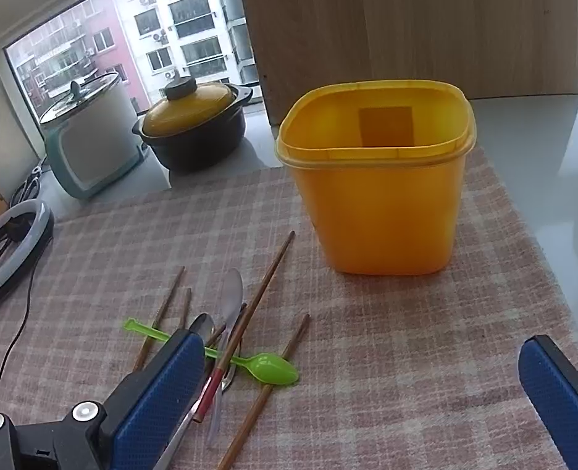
- How much distance separates the camera from pixel (333, 251), in centimetres? Number only.
= 33.6
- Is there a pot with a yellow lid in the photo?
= Yes, there is.
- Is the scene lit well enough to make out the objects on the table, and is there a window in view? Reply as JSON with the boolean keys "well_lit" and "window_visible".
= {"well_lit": true, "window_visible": true}
- Give an estimate of the distance between pixel (333, 251) and the green plastic spoon at (267, 367). (in centimetres) Number only.
= 11.8
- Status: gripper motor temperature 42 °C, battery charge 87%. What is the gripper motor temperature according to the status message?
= 42 °C
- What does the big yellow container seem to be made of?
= Plastic
